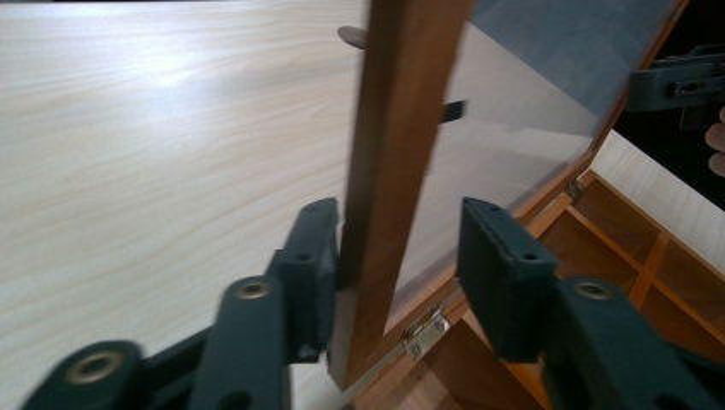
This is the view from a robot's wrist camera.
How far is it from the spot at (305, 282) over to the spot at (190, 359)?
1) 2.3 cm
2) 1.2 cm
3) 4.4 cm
1
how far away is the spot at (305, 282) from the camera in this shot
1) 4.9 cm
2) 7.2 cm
2
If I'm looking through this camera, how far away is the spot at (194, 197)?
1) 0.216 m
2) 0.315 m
1
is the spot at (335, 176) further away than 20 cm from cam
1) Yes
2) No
1
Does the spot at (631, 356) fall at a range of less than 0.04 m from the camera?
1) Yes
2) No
2
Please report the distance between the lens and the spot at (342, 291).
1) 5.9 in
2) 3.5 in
2
